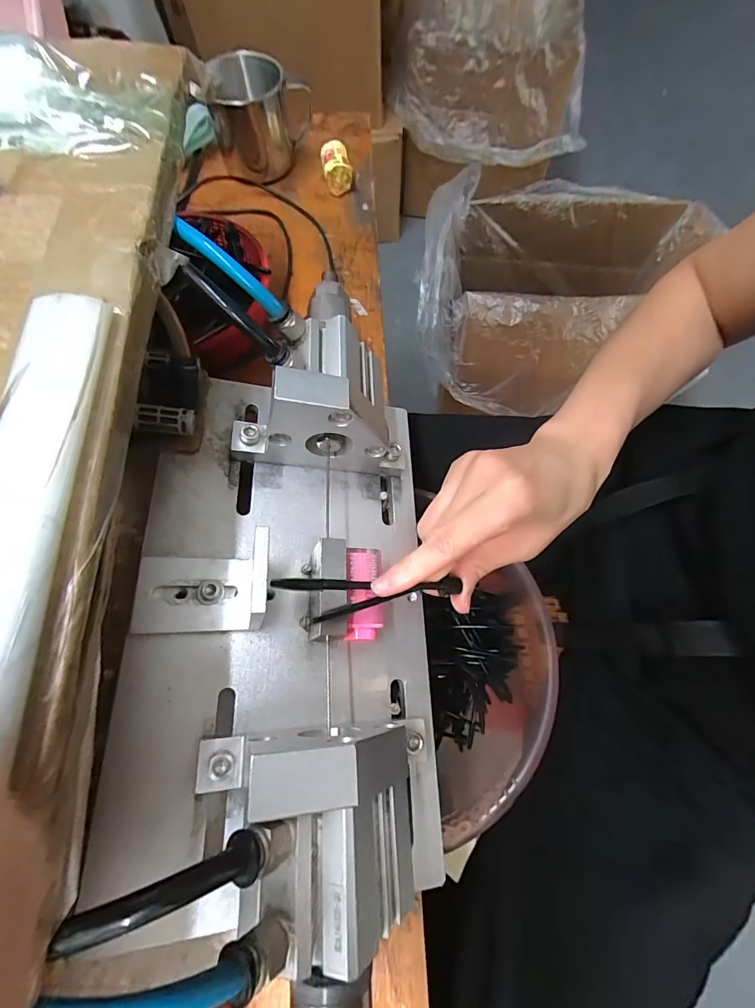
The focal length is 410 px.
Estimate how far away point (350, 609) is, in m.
0.207
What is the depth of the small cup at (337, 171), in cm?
38.8
